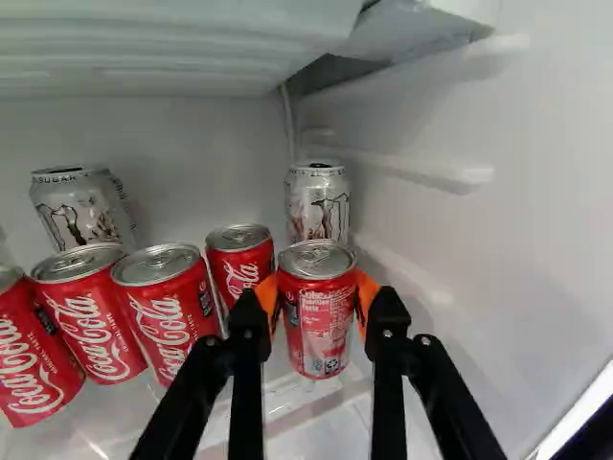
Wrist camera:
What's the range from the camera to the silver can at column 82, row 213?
Looks like 18.9 cm.
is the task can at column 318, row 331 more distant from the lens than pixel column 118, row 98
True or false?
false
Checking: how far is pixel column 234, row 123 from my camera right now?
It's roughly 31.0 cm from the lens.
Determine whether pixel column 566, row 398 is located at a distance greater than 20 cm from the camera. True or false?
false
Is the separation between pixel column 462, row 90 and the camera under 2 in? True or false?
false
